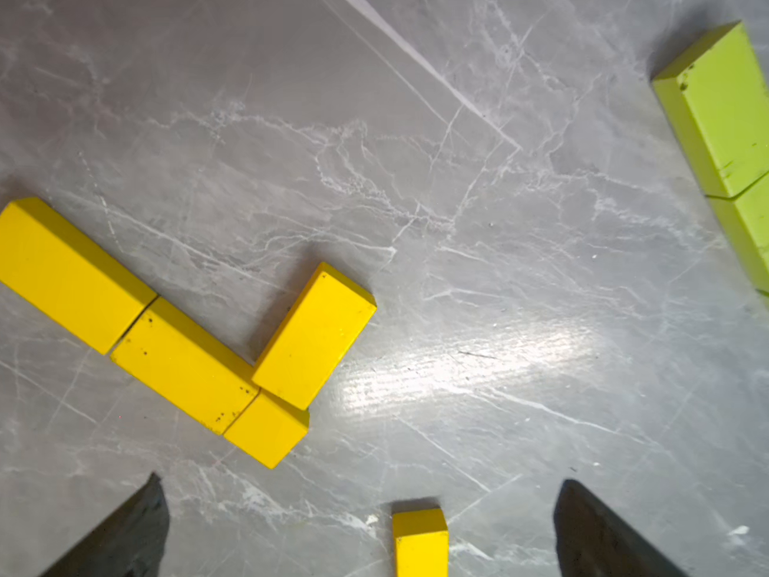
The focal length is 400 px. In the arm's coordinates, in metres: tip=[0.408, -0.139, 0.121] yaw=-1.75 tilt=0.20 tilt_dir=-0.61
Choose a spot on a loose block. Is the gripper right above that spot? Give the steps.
Loose block: at (419, 561)
Where the gripper would land: (348, 339)
Error right in the image ≈ 0.039 m
Error up in the image ≈ -0.132 m
Image right, in the arm's axes = (cos(yaw), sin(yaw)) = (cos(-1.75), sin(-1.75)) = (-0.178, -0.984)
Image up, in the arm's axes = (-sin(yaw), cos(yaw)) = (0.984, -0.178)
Move = error right * image right + error up * image up = 0.039 * (-0.178, -0.984) + (-0.132) * (0.984, -0.178) = (-0.137, -0.015) m
New position = tip + move = (0.408, -0.139) + (-0.137, -0.015) = (0.271, -0.154) m
Length of the move = sqrt((-0.137)^2 + (-0.015)^2) = 0.138 m
Lined up (within 0.02 m)? 0.138 >= 0.02, so no
